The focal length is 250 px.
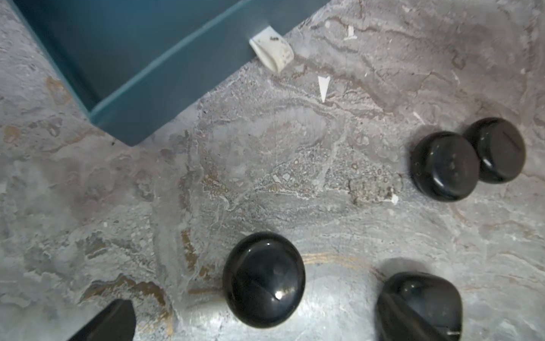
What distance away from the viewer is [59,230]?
13.1cm

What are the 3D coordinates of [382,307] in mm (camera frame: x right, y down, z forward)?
(40, 47, 99)

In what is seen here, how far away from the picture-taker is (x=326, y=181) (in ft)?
0.587

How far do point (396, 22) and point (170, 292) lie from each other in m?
0.243

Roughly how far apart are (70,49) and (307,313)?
0.681 feet

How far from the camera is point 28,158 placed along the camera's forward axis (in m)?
0.129

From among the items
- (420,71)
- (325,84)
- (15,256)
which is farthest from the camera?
(420,71)

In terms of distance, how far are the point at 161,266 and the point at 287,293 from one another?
7.3 cm

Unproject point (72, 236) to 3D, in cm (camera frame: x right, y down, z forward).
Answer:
(-10.9, 3.4, 13.3)

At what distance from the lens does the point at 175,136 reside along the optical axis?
15.2cm

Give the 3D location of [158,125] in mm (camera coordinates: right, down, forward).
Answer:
(-67, -25, 143)

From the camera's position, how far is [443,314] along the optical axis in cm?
17.3

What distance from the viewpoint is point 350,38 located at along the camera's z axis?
193 mm

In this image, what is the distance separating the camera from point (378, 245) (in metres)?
0.187

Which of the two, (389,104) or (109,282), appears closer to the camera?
(109,282)

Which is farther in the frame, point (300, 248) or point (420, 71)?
point (420, 71)

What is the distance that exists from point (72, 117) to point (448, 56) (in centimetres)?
27.8

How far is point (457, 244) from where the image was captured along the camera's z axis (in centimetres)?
20.7

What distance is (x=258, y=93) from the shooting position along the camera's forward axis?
169 mm

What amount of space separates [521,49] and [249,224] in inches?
11.32

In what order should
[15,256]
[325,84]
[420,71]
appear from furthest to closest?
[420,71]
[325,84]
[15,256]

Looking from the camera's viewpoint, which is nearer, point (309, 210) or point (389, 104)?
point (309, 210)

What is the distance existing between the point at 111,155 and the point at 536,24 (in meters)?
0.378
